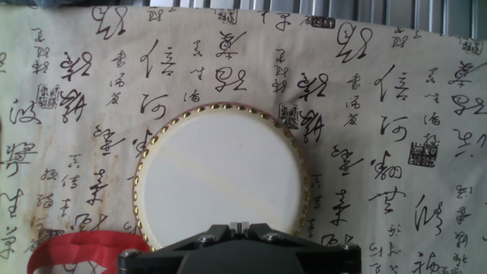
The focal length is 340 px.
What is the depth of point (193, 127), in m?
0.309
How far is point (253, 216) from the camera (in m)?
0.300
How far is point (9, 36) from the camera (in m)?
0.423
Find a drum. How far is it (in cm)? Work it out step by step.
Location: (222, 175)
Endpoints: (133, 181), (305, 164)
Size in the image = sqrt((305 - 133)**2 + (181 - 164)**2) = 173 px
True size ~ 15.5 cm
Distance from the camera = focal length * true size / size in the image = 340 * 15.5 / 173 = 30.5 cm
